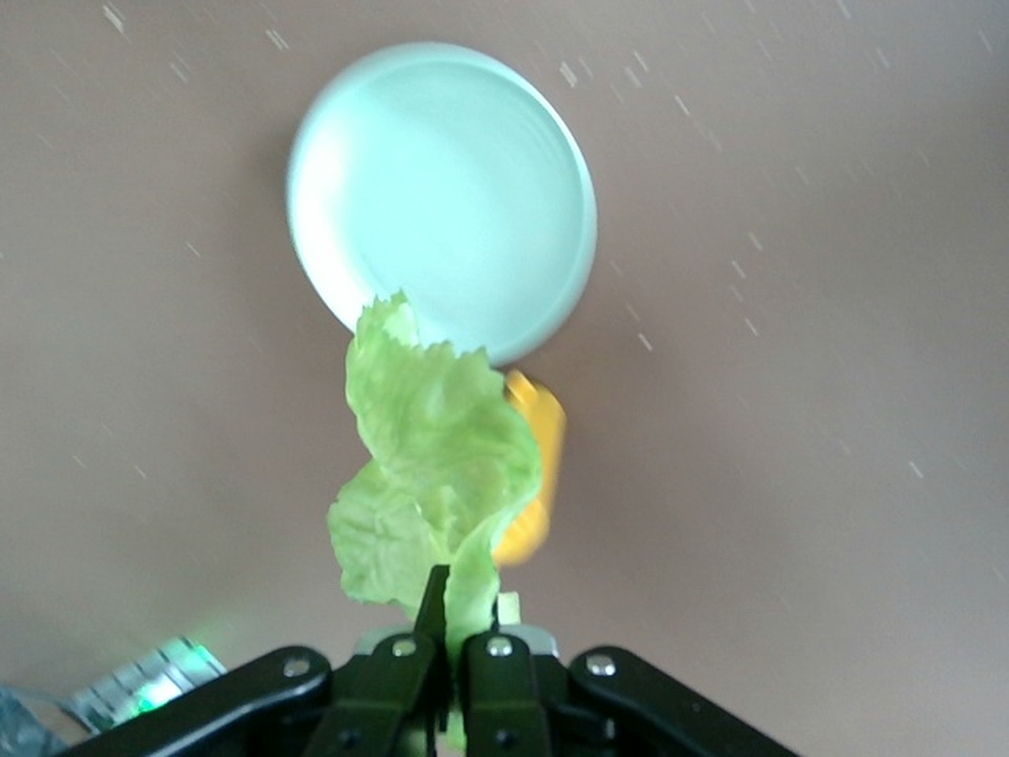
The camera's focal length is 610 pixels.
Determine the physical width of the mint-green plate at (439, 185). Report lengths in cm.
around 20.0 cm

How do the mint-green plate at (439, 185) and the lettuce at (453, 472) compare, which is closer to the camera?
the lettuce

